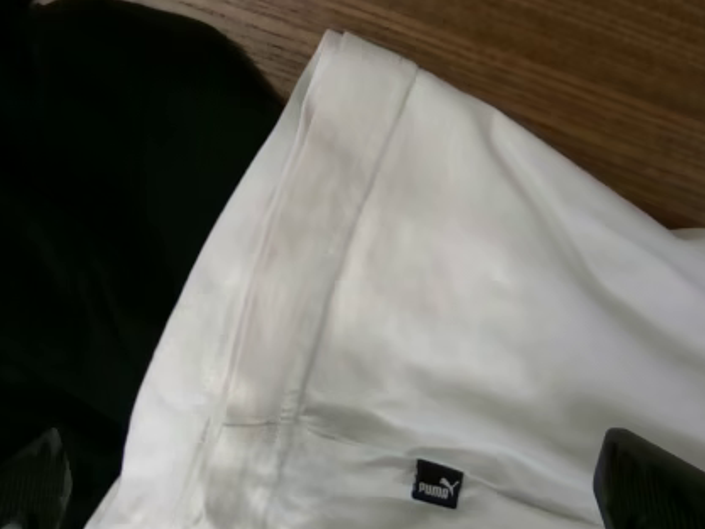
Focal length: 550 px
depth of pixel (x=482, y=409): 0.191 m.
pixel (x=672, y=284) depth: 0.189 m.
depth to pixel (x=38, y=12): 0.167 m.
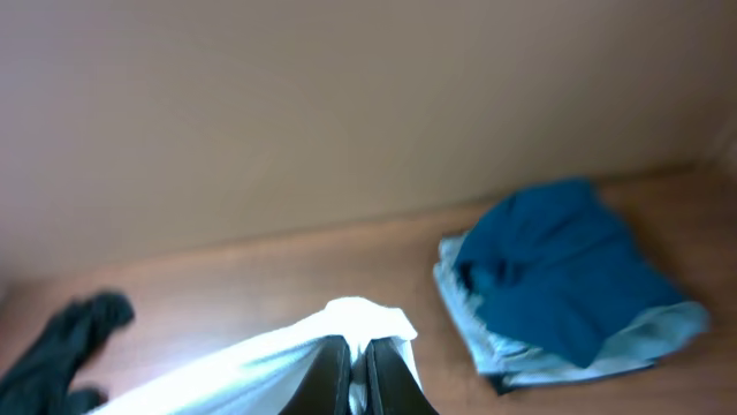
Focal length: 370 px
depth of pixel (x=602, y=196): 0.644 m.
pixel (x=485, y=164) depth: 0.625 m.
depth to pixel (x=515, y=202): 0.566 m.
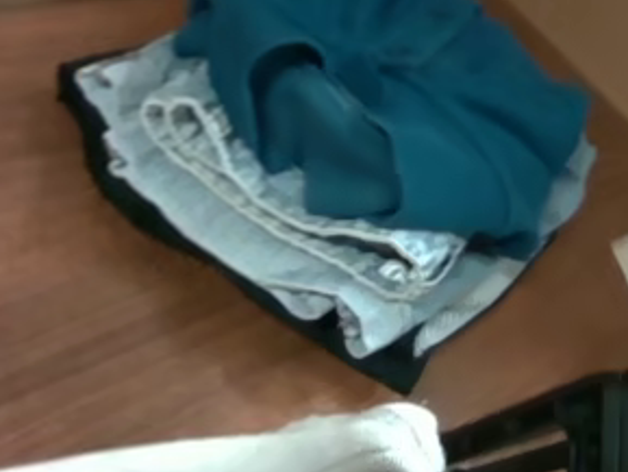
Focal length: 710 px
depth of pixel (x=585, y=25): 0.685 m.
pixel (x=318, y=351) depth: 0.390 m.
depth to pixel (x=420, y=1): 0.433 m.
